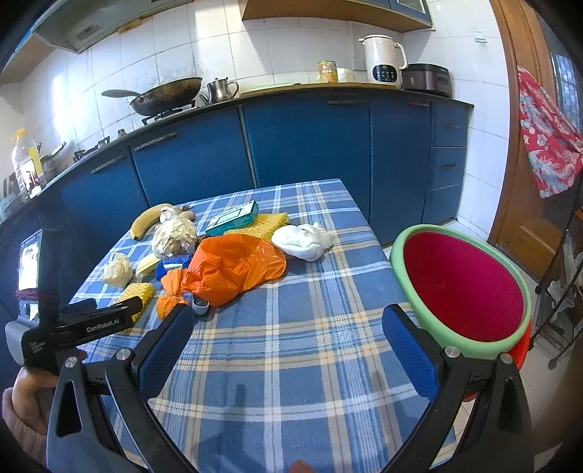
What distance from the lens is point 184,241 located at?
0.889ft

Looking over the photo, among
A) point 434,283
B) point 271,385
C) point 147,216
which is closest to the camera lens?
point 271,385

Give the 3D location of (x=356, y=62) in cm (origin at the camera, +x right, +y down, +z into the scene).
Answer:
(41.0, -109.6, 99.8)

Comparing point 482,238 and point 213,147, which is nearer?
point 213,147

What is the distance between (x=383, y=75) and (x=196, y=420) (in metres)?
1.201

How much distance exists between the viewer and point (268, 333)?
20.2cm

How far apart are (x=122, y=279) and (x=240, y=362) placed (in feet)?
0.791

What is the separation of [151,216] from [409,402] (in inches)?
22.81

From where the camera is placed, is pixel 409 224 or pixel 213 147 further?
pixel 409 224

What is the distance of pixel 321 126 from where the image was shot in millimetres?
694

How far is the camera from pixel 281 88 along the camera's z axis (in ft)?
1.930

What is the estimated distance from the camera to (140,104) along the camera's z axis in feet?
1.940

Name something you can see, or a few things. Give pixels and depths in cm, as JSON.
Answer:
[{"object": "green-rimmed red basin", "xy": [463, 284], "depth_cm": 33.1}]

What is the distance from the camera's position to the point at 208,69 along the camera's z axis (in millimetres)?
842

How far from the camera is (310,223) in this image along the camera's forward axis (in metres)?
0.362

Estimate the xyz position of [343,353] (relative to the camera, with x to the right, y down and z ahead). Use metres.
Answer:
(0.046, 0.098, 0.173)

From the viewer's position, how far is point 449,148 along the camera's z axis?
2.956 feet

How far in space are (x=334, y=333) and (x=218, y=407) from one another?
0.407ft
